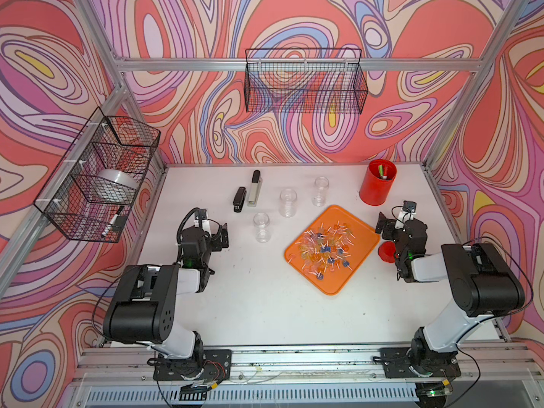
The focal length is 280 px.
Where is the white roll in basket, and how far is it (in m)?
(108, 184), 0.711 m
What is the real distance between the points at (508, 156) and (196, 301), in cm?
103.3
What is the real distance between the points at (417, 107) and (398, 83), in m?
0.140
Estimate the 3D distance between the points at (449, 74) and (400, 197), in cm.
46.1
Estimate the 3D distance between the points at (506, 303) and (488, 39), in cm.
80.8
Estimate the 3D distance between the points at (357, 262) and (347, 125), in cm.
54.0
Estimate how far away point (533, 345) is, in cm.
75.3
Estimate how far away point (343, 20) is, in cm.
84.2
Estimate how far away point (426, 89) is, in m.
1.011
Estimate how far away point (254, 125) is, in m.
1.121
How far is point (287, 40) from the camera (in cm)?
88.3
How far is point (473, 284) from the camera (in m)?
0.484
